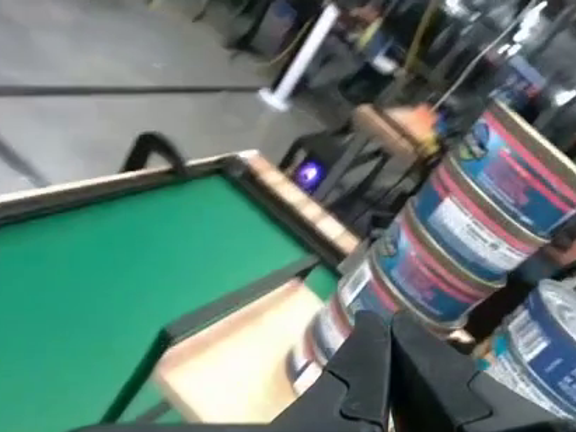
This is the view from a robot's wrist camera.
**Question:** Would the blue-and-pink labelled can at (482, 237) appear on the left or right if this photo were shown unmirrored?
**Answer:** Right.

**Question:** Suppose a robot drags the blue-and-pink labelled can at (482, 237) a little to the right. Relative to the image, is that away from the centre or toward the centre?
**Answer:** Away from the centre.

